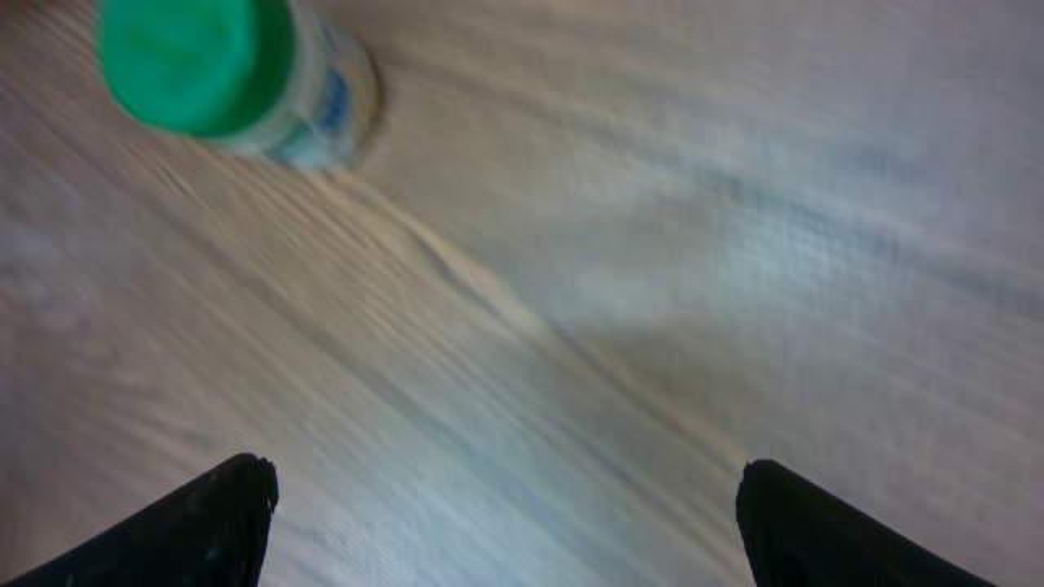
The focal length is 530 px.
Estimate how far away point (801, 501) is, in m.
0.076
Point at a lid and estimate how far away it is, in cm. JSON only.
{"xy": [193, 54], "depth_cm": 17.4}
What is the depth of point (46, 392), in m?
0.321
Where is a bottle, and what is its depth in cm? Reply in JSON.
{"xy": [230, 72], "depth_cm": 17.2}
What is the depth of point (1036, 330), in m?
0.181
